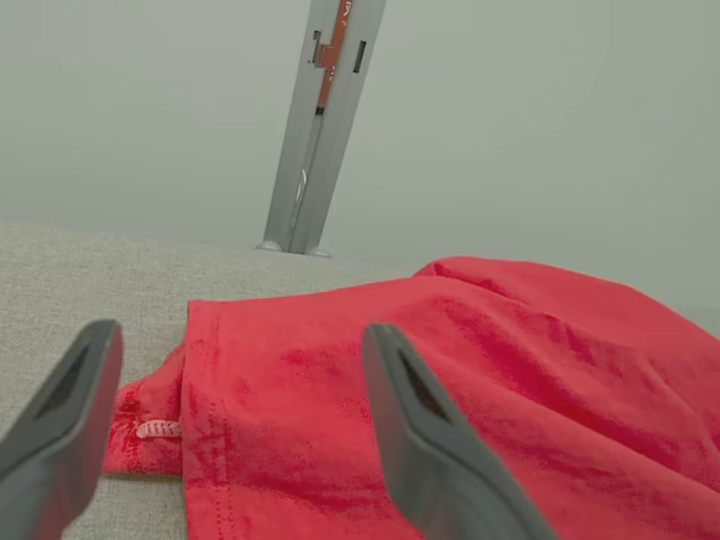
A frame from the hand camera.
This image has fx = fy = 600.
Distance from camera: which is greater, the spot at pixel (103, 54) or the red hem located at (268, 525)? -> The spot at pixel (103, 54), it's more distant.
Distance from camera: which is greater, the spot at pixel (363, 516) or the spot at pixel (382, 368)? -> The spot at pixel (363, 516), it's more distant.
Distance from camera: which is greater, the spot at pixel (243, 205) or the spot at pixel (199, 255)? -> The spot at pixel (243, 205), it's more distant.
Distance from camera: which is greater, the spot at pixel (65, 301) or the spot at pixel (84, 125)? -> The spot at pixel (84, 125), it's more distant.
